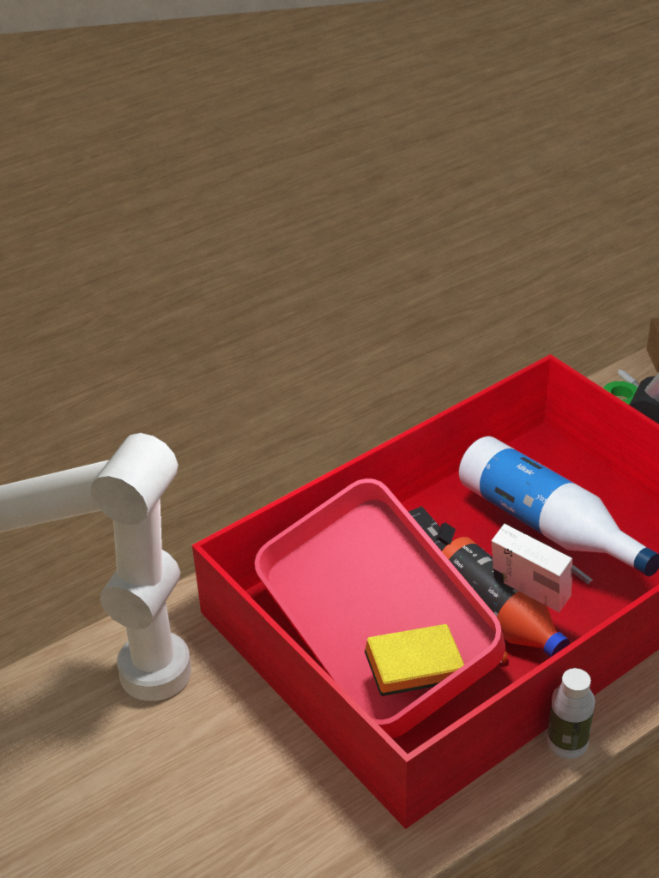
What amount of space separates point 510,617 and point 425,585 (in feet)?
0.36

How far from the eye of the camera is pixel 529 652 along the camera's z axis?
1596mm

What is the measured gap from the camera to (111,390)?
3.11 metres

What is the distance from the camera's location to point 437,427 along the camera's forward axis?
5.792 feet

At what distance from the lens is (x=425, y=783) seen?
1.39 metres

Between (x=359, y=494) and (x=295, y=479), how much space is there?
1.20 meters

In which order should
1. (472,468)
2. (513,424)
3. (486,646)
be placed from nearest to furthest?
(486,646) → (472,468) → (513,424)

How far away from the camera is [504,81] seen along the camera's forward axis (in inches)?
169.10

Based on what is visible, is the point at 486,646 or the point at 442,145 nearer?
the point at 486,646

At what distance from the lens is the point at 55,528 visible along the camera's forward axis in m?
2.76

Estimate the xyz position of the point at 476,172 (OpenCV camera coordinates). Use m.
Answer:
(0.428, -0.775, 3.844)

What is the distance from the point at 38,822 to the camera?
1.44 metres

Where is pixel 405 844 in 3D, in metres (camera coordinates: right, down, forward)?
(0.081, 0.432, 1.404)

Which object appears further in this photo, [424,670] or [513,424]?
[513,424]

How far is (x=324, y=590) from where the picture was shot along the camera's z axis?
1.62m

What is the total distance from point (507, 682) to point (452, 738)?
0.666 feet

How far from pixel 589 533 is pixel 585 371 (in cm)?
156.4
